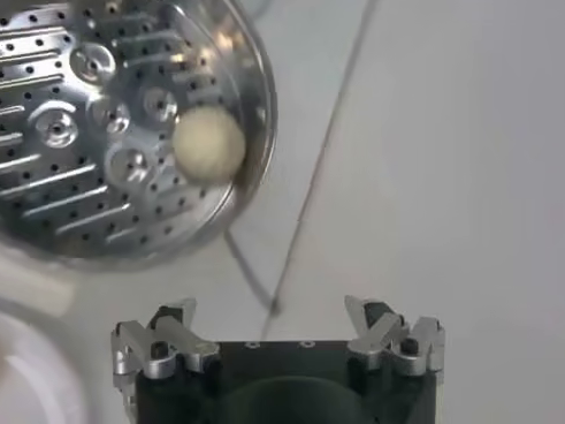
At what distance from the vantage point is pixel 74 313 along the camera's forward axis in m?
0.453

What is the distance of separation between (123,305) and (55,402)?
13.3 cm

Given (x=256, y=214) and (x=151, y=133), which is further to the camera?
(x=256, y=214)

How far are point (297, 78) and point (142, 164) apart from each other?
1.213 ft

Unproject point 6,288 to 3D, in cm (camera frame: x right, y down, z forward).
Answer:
(-21.1, 5.8, 27.1)

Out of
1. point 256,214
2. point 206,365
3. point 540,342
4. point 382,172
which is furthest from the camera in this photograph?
point 540,342

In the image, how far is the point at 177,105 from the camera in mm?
392

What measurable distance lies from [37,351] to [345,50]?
0.677 metres

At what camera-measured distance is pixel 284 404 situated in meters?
0.127

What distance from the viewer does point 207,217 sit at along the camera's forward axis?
0.396m

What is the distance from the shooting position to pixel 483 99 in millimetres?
805

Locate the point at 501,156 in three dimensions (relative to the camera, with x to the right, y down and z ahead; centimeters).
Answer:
(44.8, -11.5, 81.4)

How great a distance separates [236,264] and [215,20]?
1.071 ft

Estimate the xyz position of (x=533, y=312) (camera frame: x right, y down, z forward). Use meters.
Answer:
(0.509, 0.205, 0.802)

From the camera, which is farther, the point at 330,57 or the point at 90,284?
the point at 330,57

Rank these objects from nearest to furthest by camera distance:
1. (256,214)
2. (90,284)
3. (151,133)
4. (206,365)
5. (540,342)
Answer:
(206,365) < (151,133) < (90,284) < (256,214) < (540,342)

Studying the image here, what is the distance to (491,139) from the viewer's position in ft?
2.647

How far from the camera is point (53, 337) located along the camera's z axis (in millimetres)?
426

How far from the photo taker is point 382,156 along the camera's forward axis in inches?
26.59

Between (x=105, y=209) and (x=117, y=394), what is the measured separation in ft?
0.872

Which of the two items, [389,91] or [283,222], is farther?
[389,91]

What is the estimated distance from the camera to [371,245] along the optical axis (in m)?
0.655

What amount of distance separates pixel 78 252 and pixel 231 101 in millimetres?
221
